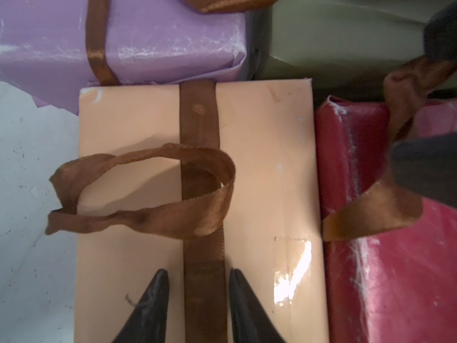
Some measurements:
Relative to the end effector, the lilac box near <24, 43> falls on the left.
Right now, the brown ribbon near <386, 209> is eight centimetres from the gripper tips.
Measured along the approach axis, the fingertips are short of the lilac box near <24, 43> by five centimetres.
